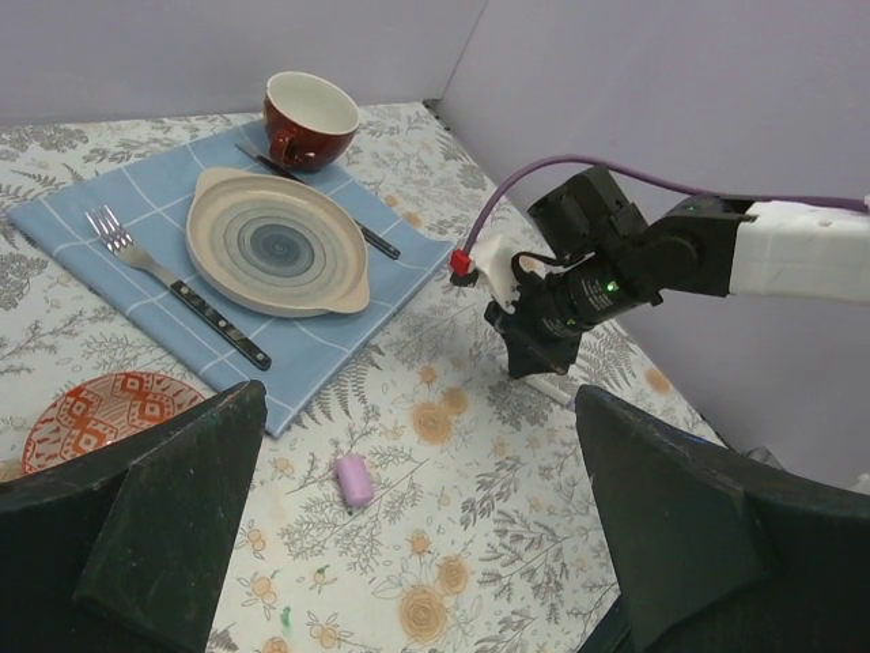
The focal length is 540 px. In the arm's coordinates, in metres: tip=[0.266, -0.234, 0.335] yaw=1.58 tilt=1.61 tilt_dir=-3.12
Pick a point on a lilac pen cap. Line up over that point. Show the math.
Lilac pen cap: pixel (355, 482)
Where the gripper would land: (229, 632)
Error right in the image ≈ 0.072 m
Error up in the image ≈ 0.115 m
Image right, in the arm's axes = (cos(yaw), sin(yaw)) = (cos(1.58), sin(1.58)) = (-0.009, 1.000)
Image up, in the arm's axes = (-sin(yaw), cos(yaw)) = (-1.000, -0.009)
Move = error right · image right + error up · image up = 0.072 · (-0.009, 1.000) + 0.115 · (-1.000, -0.009) = (-0.116, 0.071) m
New position = tip + move = (0.266, -0.234) + (-0.116, 0.071) = (0.150, -0.163) m
Length of the move = √((-0.116)² + 0.071²) = 0.136 m
Lined up before moving (within 0.02 m)? 0.136 ≥ 0.02, so no
